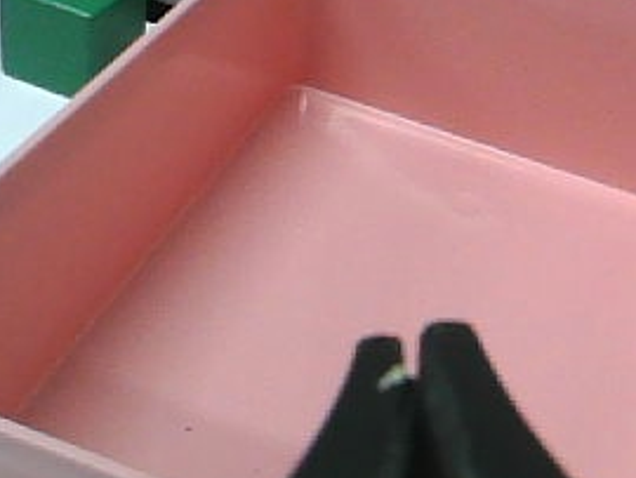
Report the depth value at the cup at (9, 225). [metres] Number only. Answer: not in this picture
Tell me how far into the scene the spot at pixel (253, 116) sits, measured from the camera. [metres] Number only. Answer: 0.533
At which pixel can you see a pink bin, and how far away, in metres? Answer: (371, 227), 0.503 metres
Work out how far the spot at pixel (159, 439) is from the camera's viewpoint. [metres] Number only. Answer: 0.406
